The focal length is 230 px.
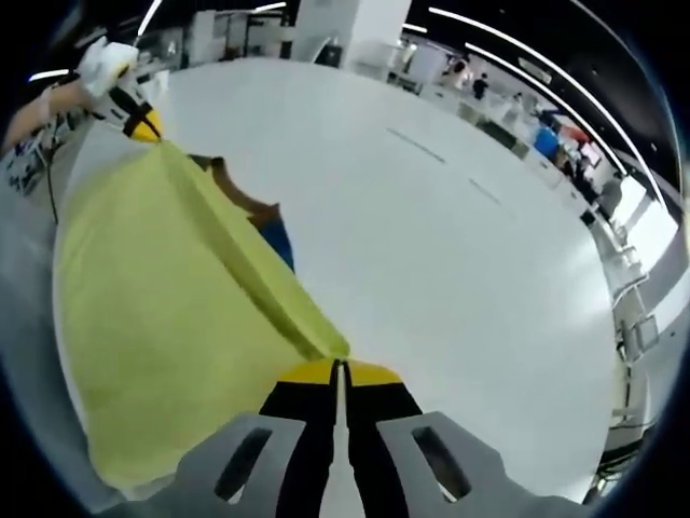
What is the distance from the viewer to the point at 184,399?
93mm

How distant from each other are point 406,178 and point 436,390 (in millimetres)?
245

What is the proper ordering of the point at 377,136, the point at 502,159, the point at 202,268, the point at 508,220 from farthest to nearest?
the point at 502,159, the point at 377,136, the point at 508,220, the point at 202,268

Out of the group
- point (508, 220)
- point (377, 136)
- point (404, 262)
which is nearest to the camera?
point (404, 262)

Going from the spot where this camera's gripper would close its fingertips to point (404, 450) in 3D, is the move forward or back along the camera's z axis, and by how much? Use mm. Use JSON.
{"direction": "back", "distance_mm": 81}

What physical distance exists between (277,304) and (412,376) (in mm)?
100

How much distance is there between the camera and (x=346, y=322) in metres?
0.148

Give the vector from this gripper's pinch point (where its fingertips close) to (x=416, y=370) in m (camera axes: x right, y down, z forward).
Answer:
(0.039, 0.019, 0.007)

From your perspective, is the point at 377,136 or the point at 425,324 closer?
the point at 425,324

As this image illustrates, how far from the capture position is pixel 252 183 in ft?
0.699

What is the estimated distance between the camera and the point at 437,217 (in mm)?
238

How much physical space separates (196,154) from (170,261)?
0.559ft

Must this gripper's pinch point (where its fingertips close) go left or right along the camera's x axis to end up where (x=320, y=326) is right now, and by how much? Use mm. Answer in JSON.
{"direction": "left", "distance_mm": 24}

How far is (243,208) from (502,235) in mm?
314

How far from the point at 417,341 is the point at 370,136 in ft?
1.069

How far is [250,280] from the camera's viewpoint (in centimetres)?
14.8

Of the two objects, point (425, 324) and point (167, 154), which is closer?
point (425, 324)

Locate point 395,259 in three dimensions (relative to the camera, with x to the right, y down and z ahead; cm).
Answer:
(4.5, 0.0, 18.8)

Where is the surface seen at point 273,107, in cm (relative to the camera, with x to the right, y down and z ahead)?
(-13.4, -30.1, 36.6)

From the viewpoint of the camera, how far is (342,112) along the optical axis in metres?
0.399

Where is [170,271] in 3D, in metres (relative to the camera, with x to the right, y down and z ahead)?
(-0.126, 0.009, 0.136)

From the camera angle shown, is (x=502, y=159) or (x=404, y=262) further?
(x=502, y=159)

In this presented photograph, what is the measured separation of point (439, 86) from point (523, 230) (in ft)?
7.335

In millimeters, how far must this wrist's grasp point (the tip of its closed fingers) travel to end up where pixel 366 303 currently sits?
40

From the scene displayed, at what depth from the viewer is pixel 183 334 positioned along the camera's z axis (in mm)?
115

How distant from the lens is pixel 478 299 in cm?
18.1

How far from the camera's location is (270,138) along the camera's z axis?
0.278 meters
